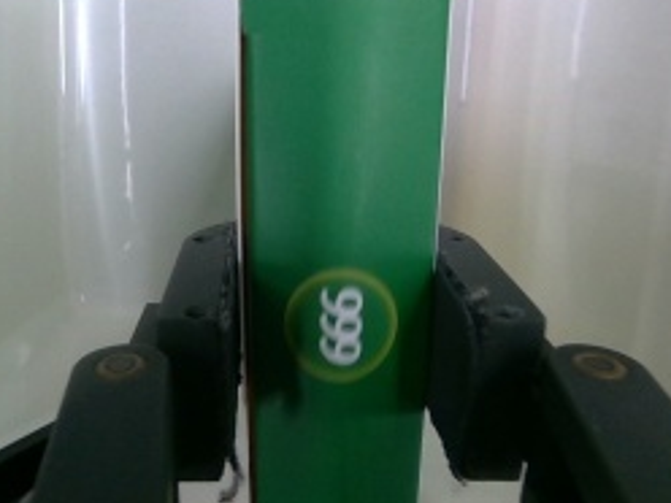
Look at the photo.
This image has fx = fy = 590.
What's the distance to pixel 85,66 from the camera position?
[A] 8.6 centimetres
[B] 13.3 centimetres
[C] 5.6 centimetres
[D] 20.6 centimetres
D
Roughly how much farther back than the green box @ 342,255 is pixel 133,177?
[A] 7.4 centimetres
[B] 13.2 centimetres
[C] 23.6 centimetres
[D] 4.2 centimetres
B
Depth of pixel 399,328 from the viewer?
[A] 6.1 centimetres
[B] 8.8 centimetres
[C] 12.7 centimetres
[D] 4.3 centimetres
B
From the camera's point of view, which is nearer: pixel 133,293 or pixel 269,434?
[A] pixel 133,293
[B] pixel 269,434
B
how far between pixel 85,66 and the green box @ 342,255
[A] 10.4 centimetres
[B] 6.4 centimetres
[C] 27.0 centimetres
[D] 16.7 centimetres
D
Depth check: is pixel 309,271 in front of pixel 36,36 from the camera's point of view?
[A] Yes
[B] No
A
